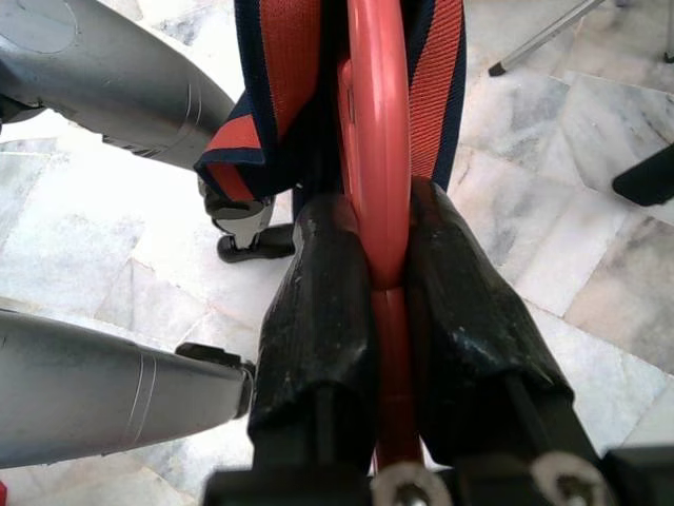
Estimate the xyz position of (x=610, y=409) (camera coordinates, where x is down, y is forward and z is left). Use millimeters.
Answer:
(300, 799, -508)

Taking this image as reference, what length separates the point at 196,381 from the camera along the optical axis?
397 mm

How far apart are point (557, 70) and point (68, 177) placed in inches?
45.93

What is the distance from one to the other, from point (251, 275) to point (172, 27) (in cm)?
69.3

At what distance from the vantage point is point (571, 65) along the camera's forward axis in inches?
39.67

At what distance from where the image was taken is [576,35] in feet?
3.382

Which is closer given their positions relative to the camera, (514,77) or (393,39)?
(393,39)

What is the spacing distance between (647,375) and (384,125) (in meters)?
0.987

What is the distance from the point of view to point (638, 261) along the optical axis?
0.878m

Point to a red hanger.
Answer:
(376, 138)

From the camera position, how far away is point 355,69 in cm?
6.4

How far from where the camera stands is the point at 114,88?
29.5 cm

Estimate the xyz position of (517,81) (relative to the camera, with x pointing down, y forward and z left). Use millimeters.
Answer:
(-394, 999, -418)

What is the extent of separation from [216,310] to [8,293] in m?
0.446

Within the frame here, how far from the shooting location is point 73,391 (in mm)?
291

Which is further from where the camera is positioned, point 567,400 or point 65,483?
point 65,483

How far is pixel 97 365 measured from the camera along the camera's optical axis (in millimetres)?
308

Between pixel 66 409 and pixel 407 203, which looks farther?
pixel 66 409
